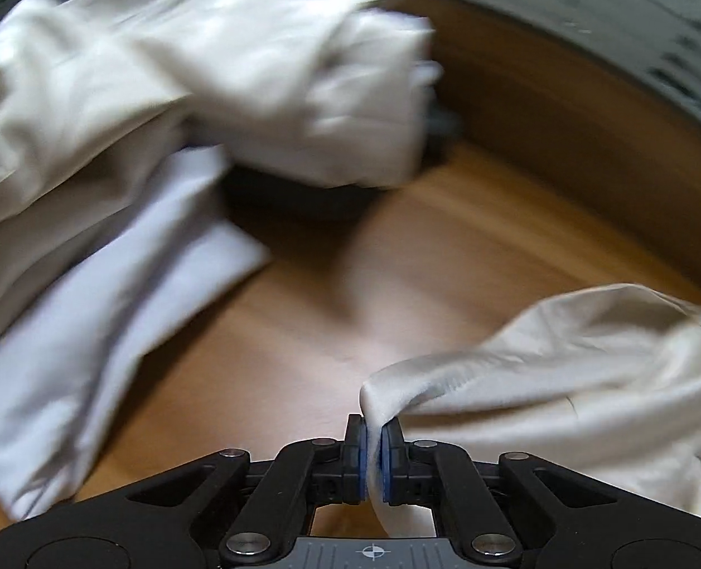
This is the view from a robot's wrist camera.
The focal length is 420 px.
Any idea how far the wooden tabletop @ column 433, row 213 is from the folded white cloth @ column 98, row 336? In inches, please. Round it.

roughly 7 inches

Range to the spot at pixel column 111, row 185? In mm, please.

roughly 158 millimeters

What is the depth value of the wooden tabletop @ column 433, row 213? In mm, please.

roughly 245 millimeters

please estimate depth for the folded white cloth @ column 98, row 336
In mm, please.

roughly 145 millimeters

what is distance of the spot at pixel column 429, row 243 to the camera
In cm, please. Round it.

roughly 23 centimeters

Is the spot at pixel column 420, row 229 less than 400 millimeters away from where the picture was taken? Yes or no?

yes

